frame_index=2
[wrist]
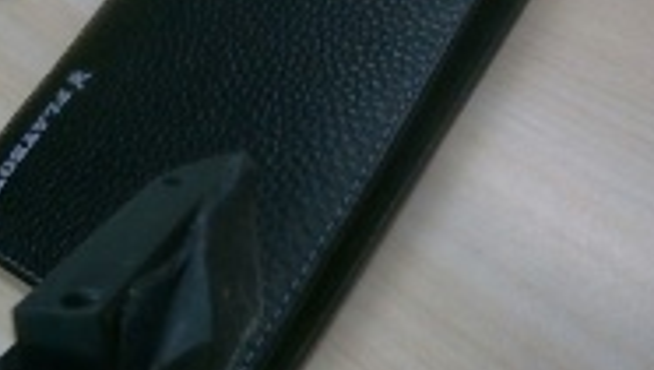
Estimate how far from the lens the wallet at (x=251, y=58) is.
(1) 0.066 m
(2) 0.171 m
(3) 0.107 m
2
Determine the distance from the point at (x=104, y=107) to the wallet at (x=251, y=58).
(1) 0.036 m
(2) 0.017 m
1
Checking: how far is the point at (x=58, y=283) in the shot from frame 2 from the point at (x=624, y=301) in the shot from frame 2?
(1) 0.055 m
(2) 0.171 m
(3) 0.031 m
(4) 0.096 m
4
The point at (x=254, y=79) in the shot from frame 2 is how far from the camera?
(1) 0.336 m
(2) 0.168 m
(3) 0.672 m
2
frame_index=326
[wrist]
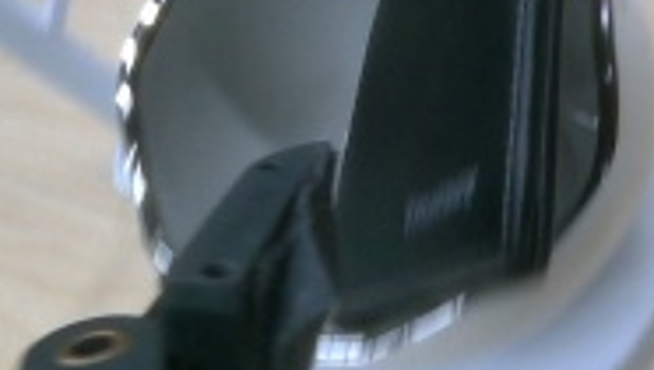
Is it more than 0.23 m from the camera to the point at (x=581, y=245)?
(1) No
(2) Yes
1
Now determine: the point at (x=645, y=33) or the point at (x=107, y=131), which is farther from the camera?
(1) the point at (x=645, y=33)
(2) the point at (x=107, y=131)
2
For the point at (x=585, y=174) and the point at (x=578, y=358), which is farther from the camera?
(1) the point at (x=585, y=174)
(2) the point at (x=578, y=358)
2
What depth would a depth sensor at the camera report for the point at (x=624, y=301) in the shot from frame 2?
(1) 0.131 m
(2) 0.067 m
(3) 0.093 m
1
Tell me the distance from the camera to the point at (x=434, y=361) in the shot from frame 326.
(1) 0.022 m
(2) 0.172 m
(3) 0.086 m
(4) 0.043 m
2
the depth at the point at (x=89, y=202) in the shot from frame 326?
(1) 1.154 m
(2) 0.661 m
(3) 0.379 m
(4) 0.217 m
3
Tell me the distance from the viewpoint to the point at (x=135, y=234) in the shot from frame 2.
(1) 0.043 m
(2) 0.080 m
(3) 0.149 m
2
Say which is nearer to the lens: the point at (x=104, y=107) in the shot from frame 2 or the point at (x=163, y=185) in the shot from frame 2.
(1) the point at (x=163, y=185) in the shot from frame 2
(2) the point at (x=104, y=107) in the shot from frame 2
1
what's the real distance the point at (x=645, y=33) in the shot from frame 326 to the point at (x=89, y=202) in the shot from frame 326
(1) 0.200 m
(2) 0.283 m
2
